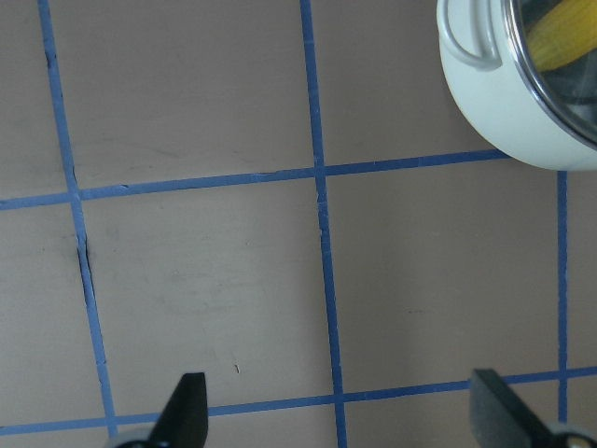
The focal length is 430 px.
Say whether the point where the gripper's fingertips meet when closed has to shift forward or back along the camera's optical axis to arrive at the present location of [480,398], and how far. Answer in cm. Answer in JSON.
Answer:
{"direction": "back", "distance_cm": 2.4}

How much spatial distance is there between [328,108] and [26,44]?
0.948 ft

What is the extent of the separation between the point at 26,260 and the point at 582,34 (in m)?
0.532

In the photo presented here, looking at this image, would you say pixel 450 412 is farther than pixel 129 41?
Yes

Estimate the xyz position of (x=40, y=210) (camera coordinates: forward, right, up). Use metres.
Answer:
(0.422, -0.257, 0.013)

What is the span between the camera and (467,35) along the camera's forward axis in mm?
313

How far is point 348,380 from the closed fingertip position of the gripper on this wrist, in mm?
314

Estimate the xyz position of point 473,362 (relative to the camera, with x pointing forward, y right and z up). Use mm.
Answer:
(454, 180, -147)

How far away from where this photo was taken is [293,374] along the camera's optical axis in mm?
452

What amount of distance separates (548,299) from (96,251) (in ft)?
1.517

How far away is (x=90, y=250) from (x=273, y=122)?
0.726 ft

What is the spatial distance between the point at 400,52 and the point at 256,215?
0.683 ft

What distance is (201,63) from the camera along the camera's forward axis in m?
0.406

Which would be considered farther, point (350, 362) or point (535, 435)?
point (350, 362)

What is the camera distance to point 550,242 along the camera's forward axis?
43.8 cm

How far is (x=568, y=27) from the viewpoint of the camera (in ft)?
1.079

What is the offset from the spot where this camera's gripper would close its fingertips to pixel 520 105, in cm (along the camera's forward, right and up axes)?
(14.2, 14.1, 14.2)

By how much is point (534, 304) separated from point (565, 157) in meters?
0.184

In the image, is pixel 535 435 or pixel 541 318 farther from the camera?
pixel 541 318

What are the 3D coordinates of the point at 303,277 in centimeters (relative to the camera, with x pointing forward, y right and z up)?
(43.8, 0.1, -5.5)

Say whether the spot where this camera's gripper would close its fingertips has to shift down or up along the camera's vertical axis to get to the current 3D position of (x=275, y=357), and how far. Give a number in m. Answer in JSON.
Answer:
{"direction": "down", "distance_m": 0.082}

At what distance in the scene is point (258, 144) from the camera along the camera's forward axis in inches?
16.46

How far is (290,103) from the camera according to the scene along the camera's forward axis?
0.413m

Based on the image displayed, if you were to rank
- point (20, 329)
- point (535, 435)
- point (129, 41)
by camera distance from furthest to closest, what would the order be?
point (20, 329), point (129, 41), point (535, 435)

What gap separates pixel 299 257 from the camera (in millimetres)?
435

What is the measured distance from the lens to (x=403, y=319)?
0.446 metres

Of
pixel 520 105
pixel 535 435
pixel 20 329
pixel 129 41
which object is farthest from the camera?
pixel 20 329
